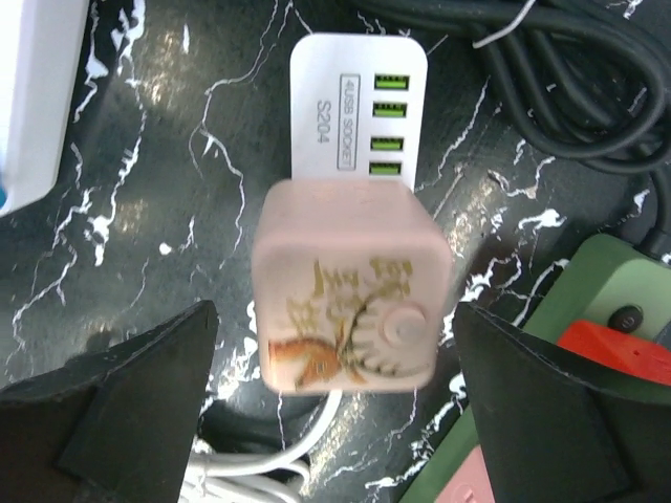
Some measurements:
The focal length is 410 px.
### right or left: to end up in the horizontal centre of the frame, which way does the green power strip at pixel <609, 277> move?
Left

### Picture-wise, does getting the white power strip at pixel <358, 84> to the green power strip at pixel <609, 277> require moving it down or up?
Down

### The pale pink cube adapter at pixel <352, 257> stays put while the green power strip at pixel <609, 277> is moved to it. Is that move closer to the camera or farther from the camera?
Closer

### in this photo, which way does the green power strip at pixel <609, 277> have to slide to end up at the white power strip at pixel <358, 84>: right or left?
Left

### With the pale pink cube adapter as the goal, is the required motion of the green power strip at pixel <609, 277> to the left or to the right in the image?
Left

### Check this for me: is the pale pink cube adapter narrower than 0.03 metres? (Y/N)
N

### Picture-wise, is the white power strip at pixel <358, 84> up or down from the pale pink cube adapter?
Up

